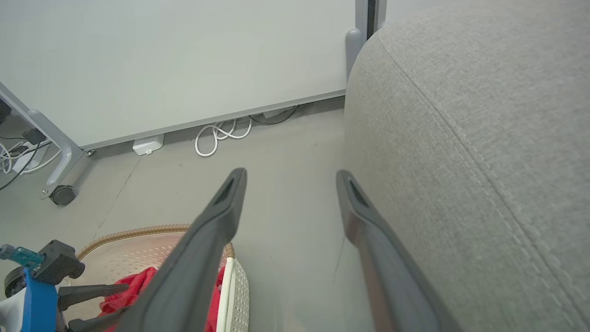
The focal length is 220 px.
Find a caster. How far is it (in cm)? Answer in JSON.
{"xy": [62, 193], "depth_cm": 65.7}
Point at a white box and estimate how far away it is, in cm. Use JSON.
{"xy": [147, 144], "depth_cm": 75.9}
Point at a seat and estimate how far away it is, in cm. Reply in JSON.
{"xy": [461, 139], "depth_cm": 14.0}
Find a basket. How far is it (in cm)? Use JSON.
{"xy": [138, 230], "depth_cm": 36.2}
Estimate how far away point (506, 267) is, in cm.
10.0
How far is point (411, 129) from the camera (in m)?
0.177
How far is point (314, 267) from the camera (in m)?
0.425
